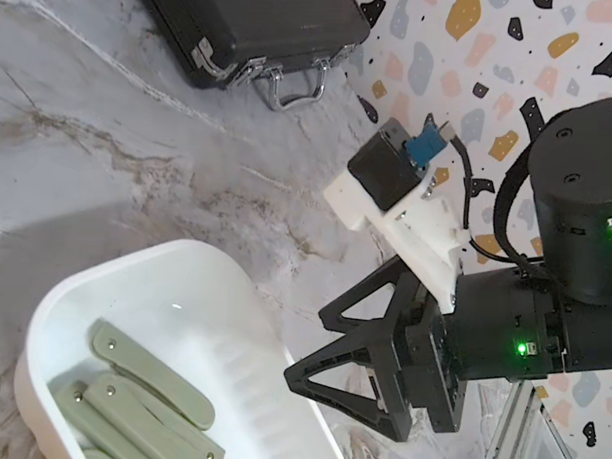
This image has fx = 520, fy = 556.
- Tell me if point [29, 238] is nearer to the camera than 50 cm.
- Yep.
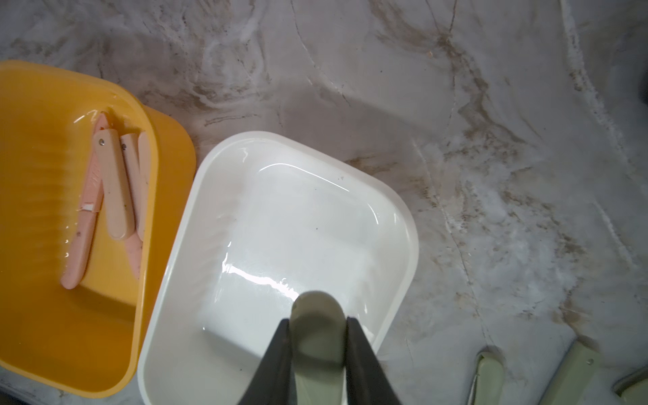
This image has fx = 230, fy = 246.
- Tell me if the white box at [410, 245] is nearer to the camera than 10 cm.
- Nope.
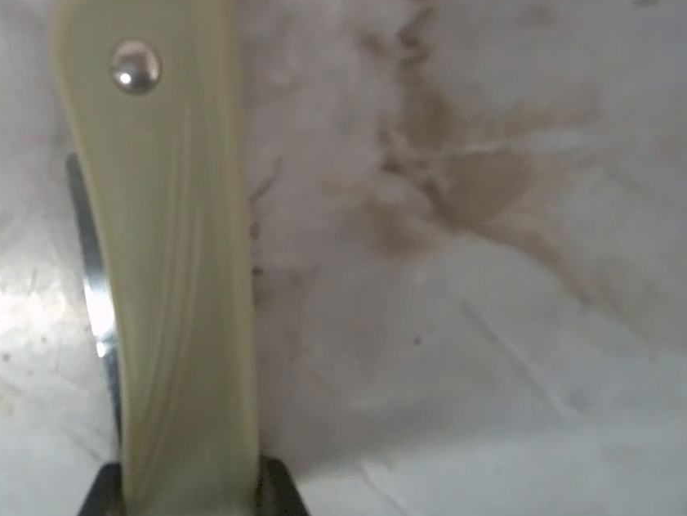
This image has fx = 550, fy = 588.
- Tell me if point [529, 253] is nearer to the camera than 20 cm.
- Yep.
